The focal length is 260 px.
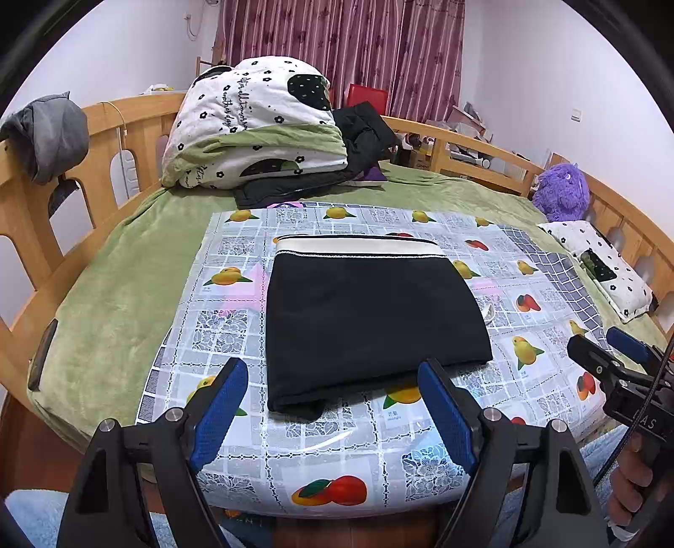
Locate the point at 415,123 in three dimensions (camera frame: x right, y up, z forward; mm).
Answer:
(384, 790, 978)

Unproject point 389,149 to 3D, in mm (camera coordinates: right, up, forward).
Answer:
(234, 597, 944)

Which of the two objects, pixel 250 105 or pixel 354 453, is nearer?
pixel 354 453

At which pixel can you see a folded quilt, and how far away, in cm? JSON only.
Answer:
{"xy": [256, 122], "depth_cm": 61.1}

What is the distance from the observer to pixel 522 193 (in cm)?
118.2

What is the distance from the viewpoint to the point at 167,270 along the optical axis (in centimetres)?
44.1

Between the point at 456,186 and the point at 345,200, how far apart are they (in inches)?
24.72

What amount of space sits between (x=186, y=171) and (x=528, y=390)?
3.327 ft

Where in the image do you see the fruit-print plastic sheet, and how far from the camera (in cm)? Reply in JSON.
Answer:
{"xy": [337, 468], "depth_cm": 22.9}

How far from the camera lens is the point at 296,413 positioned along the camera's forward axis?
25.9cm

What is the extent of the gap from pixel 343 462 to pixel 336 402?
0.242ft

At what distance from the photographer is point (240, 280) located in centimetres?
43.4

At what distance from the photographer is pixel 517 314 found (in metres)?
0.439

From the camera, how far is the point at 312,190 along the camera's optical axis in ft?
2.487

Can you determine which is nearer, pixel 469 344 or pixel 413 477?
pixel 413 477

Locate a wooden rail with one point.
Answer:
(131,127)

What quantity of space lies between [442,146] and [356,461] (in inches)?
52.09

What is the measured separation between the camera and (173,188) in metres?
0.756

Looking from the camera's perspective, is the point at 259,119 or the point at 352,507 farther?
the point at 259,119

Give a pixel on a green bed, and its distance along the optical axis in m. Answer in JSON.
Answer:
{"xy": [118, 295], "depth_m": 0.366}

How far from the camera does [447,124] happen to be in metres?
1.832
